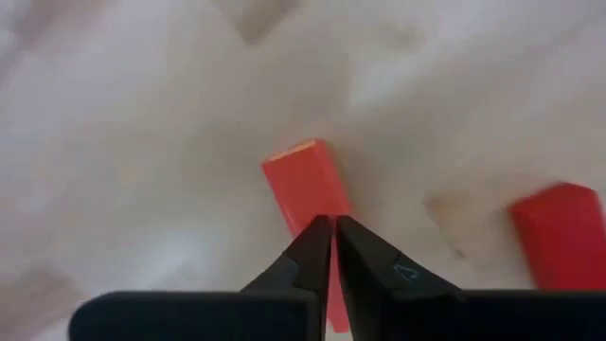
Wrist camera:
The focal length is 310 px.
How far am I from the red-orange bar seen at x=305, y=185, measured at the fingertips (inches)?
Distance is 0.7 in.
